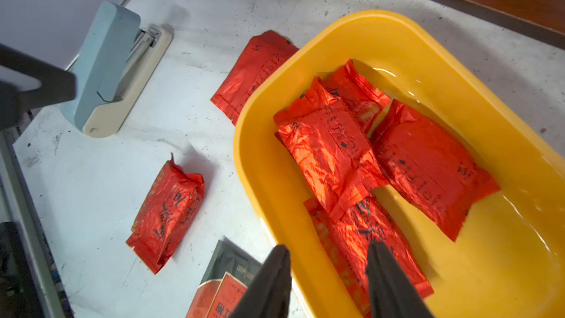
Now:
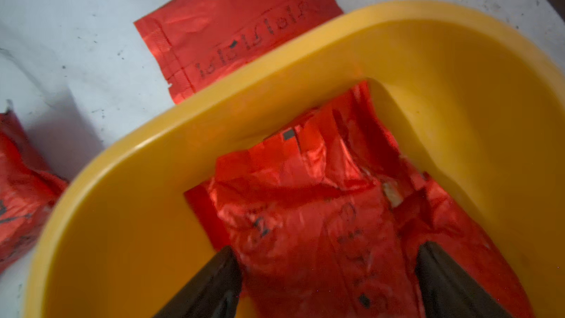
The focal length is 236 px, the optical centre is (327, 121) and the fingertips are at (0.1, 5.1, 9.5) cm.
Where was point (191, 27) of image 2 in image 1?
[234, 89]
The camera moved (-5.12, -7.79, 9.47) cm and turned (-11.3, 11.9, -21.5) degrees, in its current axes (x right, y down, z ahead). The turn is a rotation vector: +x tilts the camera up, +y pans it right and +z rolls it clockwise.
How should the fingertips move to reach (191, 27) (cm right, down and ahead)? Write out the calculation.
In image 1: (234, 89)
Lens distortion: small
With the camera's turn undone = (234, 89) rotated by (11.3, -11.9, 21.5) degrees = (196, -15)
Disparity in y = -15 - 27 = -42 px
Pixels from centre = -15 - 121 = -136 px
Depth = (focal length * move down - pixels from centre * move ahead) / disparity = (236 * (-7.79) - (-136) * 9.47) / (-42) = (-1838.44 - (-1287.92)) / (-42) = -550.52 / (-42) = 13.1 cm
Right of the camera ~ -7.5 cm
Down from the camera ~ -4.8 cm
From the fingertips = (right, down, depth) - fingertips = (-7.5, -4.8, 13.1) - (0.1, 5.1, 9.5) = (-7.6, -9.9, 3.6) cm
Would the fingertips close on that exact spot? no
